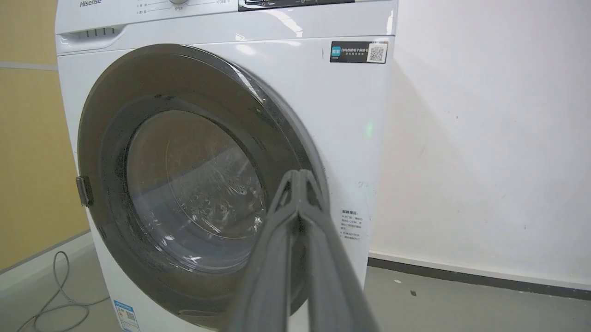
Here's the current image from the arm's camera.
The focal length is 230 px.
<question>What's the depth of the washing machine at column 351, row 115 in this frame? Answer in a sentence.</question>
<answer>The depth of the washing machine at column 351, row 115 is 289 mm.</answer>
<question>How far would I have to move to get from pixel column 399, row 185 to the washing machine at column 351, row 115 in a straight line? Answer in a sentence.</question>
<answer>A straight line from pixel column 399, row 185 to the washing machine at column 351, row 115 would be 591 mm long.</answer>
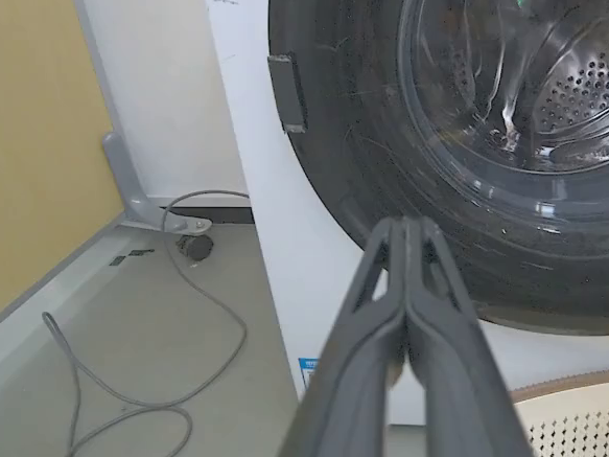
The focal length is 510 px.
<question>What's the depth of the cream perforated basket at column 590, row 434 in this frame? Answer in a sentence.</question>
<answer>The depth of the cream perforated basket at column 590, row 434 is 516 mm.</answer>
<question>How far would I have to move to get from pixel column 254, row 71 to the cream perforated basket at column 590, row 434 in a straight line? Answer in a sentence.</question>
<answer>A straight line from pixel column 254, row 71 to the cream perforated basket at column 590, row 434 would be 508 mm long.</answer>
